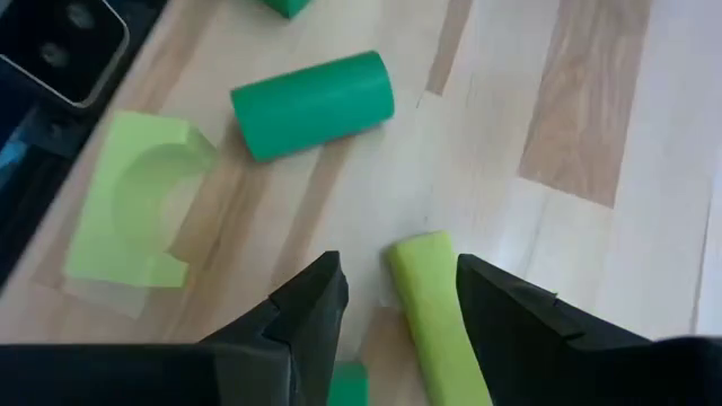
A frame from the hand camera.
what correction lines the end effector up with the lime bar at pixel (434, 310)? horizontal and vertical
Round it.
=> 1 centimeter to the right, then 3 centimeters down.
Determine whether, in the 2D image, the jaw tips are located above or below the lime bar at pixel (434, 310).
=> The jaw tips appear above the lime bar at pixel (434, 310) in the 2D image.
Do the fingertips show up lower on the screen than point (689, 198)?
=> Yes.
